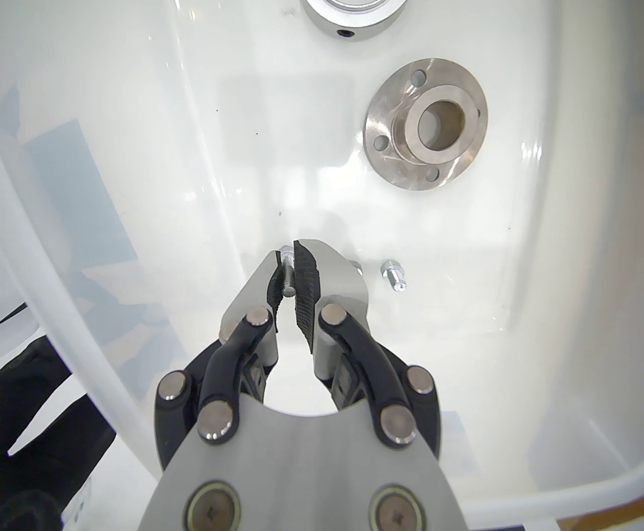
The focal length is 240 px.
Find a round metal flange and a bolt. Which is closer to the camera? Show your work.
Round metal flange: at (414, 154), depth ~ 9.8 cm
Bolt: at (392, 271), depth ~ 13.9 cm
Depths: 9.8 < 13.9
Answer: round metal flange
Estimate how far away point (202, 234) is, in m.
0.153
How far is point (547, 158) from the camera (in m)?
0.111
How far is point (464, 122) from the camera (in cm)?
9.2
